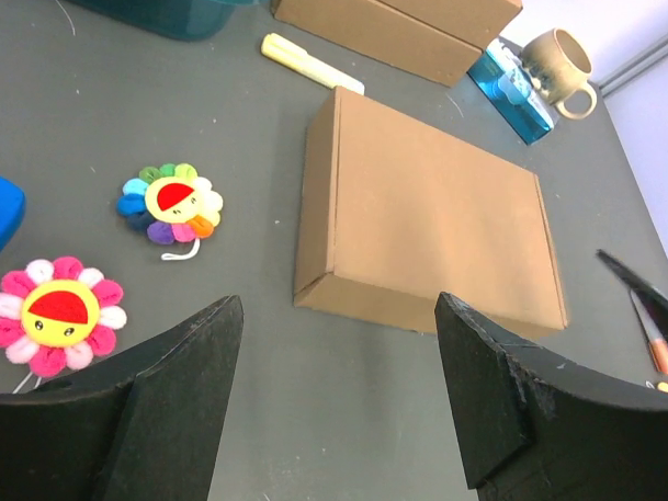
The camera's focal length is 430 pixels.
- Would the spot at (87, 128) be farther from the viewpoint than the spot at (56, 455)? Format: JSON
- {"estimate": true}
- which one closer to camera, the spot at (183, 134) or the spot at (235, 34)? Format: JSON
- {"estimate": "spot at (183, 134)"}
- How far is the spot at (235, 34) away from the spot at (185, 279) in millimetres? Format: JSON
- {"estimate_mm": 265}
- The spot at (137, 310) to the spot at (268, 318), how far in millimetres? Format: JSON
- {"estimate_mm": 94}
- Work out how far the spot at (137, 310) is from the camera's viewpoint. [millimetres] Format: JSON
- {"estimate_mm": 290}
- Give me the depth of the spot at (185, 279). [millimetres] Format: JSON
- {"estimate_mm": 314}
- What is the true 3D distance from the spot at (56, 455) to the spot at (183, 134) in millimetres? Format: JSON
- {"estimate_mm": 338}
